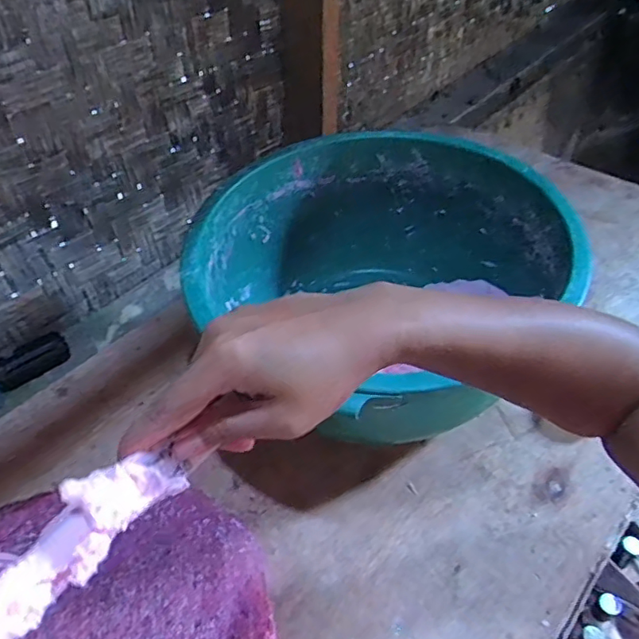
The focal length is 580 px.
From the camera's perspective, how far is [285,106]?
1084 mm

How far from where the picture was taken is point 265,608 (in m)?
0.551

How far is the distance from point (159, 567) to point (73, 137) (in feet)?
1.945

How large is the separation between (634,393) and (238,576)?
0.403 meters

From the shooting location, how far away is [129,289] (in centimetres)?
102.3

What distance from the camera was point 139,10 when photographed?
0.806 meters

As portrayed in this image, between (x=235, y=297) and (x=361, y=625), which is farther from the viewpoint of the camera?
(x=235, y=297)

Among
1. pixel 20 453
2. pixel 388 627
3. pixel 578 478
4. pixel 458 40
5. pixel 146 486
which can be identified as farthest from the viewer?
pixel 458 40

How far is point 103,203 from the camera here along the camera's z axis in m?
0.909

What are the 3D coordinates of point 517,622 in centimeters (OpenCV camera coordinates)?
(18.6, 28.4, 54.0)

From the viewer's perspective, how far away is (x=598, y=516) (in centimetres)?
60.3

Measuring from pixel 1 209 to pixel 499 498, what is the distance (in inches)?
29.31

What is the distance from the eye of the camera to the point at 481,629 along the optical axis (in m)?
0.538

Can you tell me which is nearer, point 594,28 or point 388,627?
point 388,627

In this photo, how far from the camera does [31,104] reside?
2.476 feet

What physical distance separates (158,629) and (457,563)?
11.73 inches

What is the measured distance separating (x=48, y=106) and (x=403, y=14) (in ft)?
2.499

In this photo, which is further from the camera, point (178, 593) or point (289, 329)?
point (178, 593)

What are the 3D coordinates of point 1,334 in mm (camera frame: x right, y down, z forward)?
(-486, 24, 881)

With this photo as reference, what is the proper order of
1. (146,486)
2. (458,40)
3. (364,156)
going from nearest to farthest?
1. (146,486)
2. (364,156)
3. (458,40)

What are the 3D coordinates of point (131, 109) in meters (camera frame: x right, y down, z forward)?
(-0.283, -0.316, 0.869)

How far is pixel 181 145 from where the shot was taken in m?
0.969

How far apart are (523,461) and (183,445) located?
0.487m
